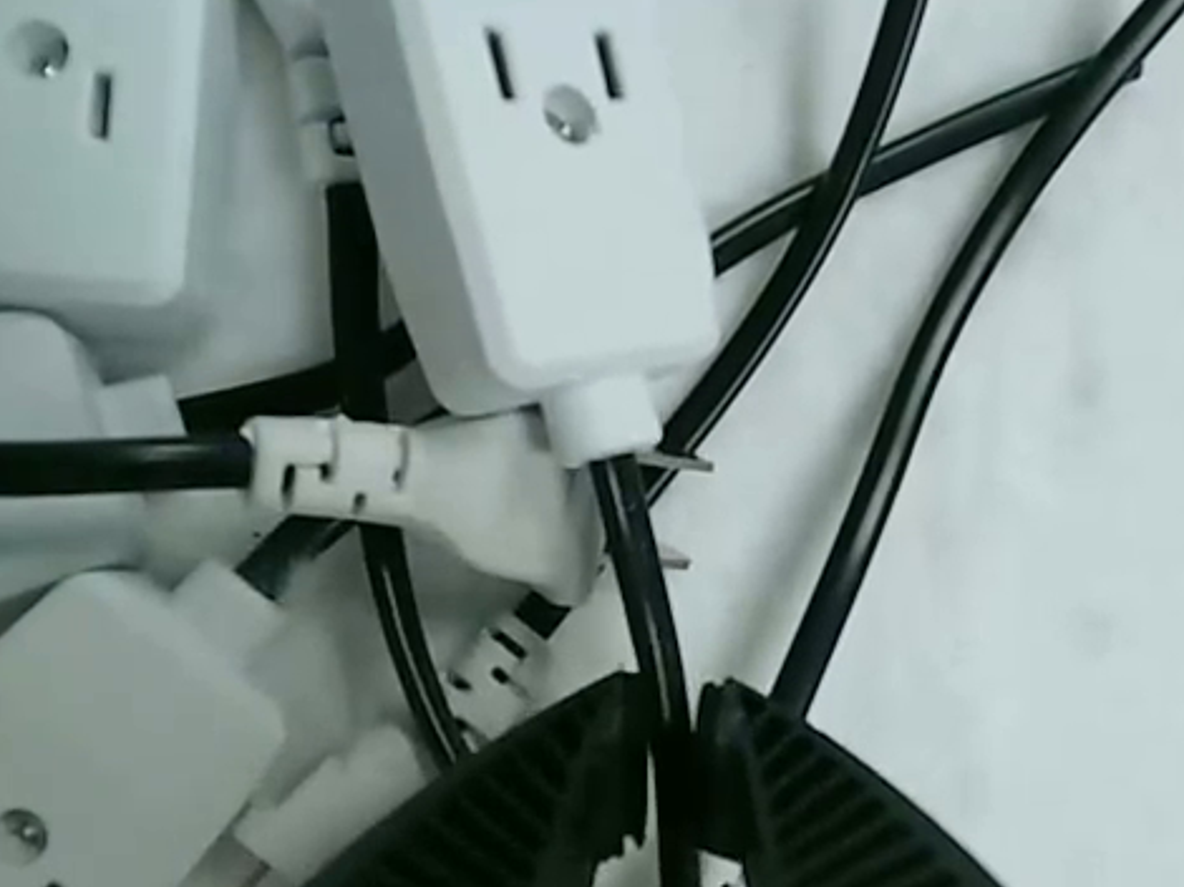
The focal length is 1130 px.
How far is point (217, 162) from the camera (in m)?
0.129
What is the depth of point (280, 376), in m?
0.137
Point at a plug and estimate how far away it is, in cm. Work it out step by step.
Location: (505, 91)
Edge pixels: (379, 233), (682, 158)
Size in pixels = √((682 − 379)² + (233 − 158)²) = 312 px
True size ≈ 3.3 cm
Depth = focal length × true size ÷ size in pixels = 1130 × 3.3 ÷ 312 = 12.0 cm
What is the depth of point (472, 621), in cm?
14.2
